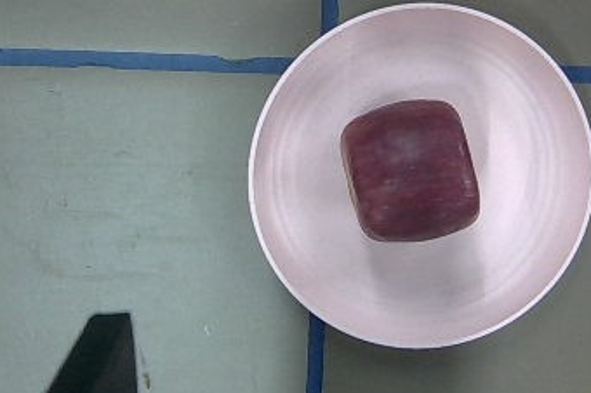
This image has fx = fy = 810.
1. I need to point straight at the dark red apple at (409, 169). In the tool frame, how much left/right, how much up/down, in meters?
right by 0.027 meters / down by 0.027 meters
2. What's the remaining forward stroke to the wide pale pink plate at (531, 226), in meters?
0.309 meters
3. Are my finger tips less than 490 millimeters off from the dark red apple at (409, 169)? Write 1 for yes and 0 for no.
1
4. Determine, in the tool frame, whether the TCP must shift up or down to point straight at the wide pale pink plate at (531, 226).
down
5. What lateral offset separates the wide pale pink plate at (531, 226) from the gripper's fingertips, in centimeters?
right by 10.6 centimeters
